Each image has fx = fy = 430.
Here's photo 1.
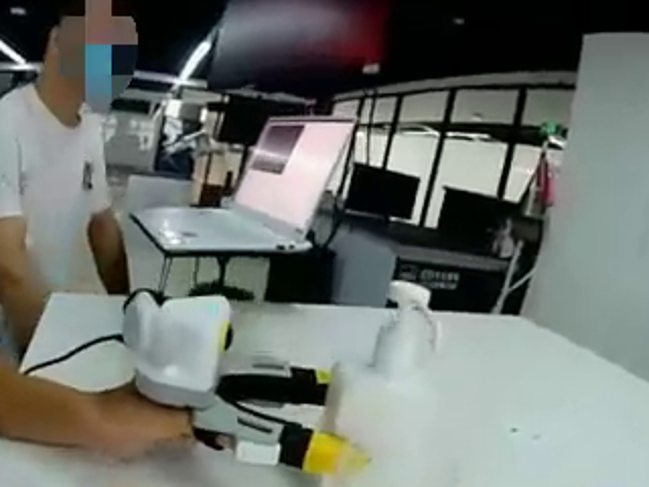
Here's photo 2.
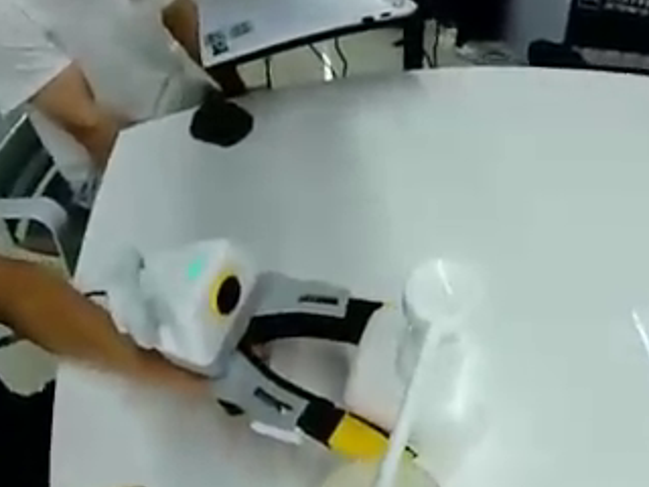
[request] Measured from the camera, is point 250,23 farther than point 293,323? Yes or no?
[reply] yes
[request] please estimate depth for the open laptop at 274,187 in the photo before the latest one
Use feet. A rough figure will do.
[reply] 3ft, roughly.
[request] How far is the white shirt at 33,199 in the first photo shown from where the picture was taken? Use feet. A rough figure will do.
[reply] Approximately 2ft.
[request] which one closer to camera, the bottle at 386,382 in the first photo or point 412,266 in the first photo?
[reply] Pretty sure it's the bottle at 386,382 in the first photo.
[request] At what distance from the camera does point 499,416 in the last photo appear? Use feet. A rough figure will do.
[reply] Somewhere near 1ft.
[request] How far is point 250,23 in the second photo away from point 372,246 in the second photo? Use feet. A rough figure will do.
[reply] That's roughly 1ft.
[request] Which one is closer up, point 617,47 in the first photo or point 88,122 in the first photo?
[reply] Pretty sure it's point 88,122 in the first photo.
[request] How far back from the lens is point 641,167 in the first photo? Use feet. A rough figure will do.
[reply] 7ft from the camera.
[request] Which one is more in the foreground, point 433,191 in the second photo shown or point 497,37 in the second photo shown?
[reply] The closer one is point 433,191 in the second photo shown.
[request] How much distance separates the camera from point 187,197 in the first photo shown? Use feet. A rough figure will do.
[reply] Estimated at 14ft.
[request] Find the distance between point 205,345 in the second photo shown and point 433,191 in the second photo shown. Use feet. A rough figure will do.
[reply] Roughly 1ft in a straight line.
